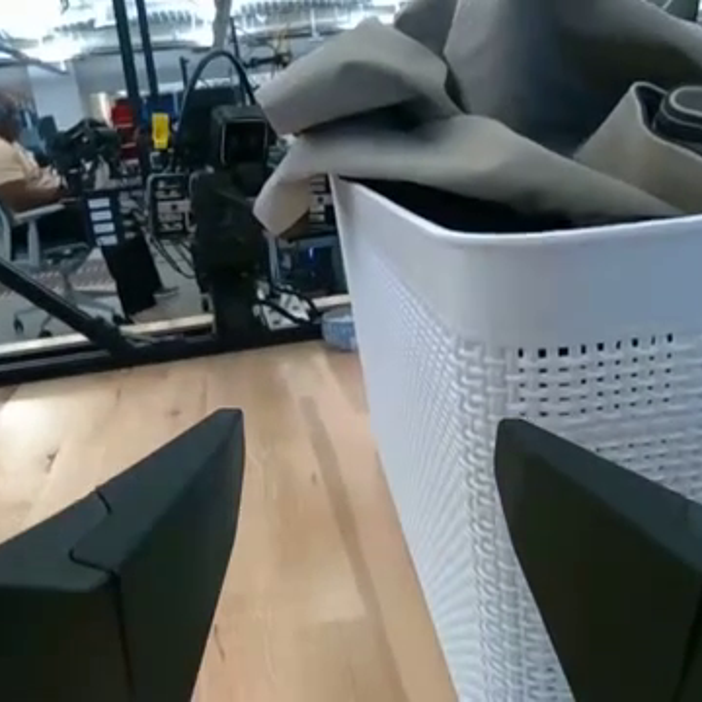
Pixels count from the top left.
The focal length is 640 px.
Input: how far left or right do the fingers have to go to be in line with the cloth at pixel (x=584, y=110)
Output: Right: 11.6 centimetres
Input: Does pointing the jaws straight at the cloth at pixel (x=584, y=110) require an upward or a downward shift in the gripper camera image?
Output: Up
Input: How much further along its pointing direction must the tool tip go to reach the level of the cloth at pixel (x=584, y=110)?
Output: 21.8 centimetres
